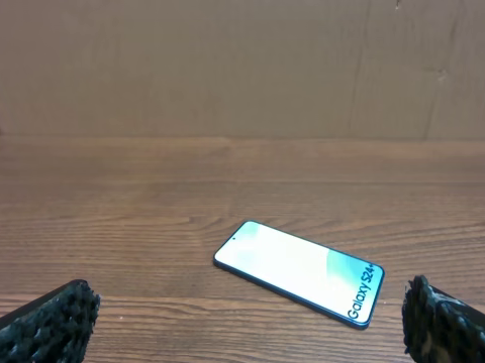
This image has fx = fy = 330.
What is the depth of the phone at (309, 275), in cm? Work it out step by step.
Actual span ≈ 15.6 cm
Opposite edges: (223, 244), (376, 300)
Apparent span = √((376 - 223)² + (300 - 244)²) = 163 px
Depth = focal length × actual span / apparent span = 330 × 15.6 / 163 = 31.6 cm
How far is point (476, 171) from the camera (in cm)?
50.4
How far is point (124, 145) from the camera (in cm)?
58.5
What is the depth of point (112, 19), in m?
0.53
